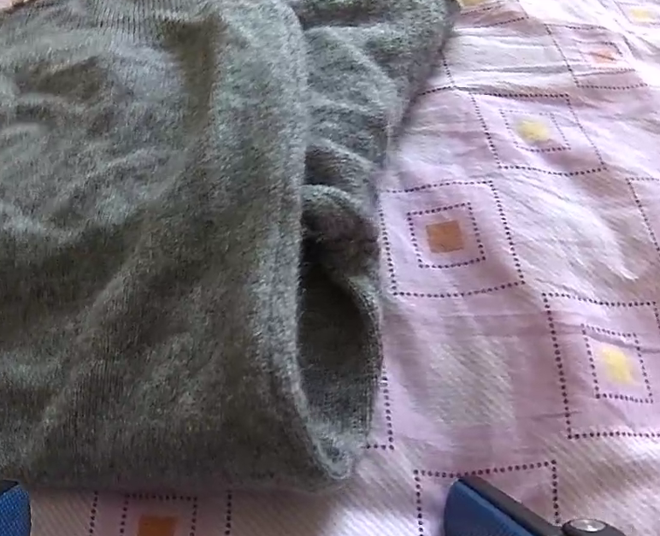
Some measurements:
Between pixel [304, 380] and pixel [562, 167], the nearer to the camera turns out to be pixel [304, 380].
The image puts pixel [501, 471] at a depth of 145 mm.
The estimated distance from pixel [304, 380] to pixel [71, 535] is 71 mm.
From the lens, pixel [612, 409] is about 149 mm away.
